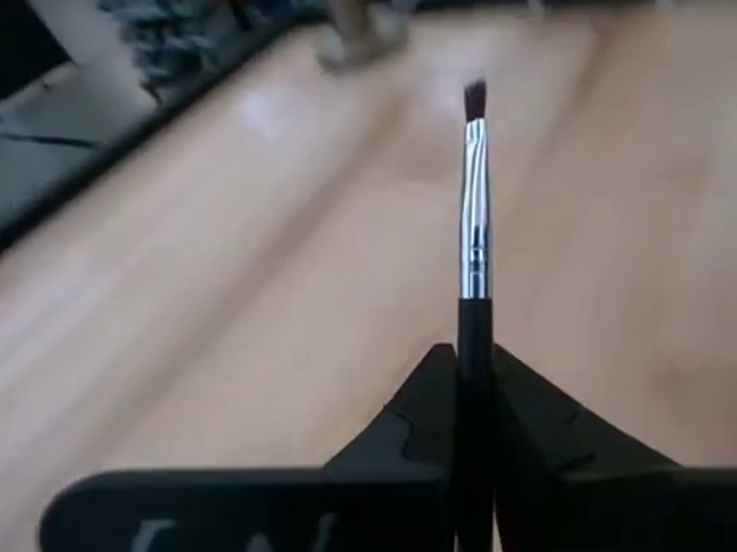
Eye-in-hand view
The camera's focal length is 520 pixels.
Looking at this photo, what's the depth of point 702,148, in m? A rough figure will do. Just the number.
0.26
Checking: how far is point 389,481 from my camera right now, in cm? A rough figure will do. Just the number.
3
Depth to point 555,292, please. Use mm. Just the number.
227
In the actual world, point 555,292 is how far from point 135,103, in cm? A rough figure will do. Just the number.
379
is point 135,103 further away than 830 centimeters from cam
No
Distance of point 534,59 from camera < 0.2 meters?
No
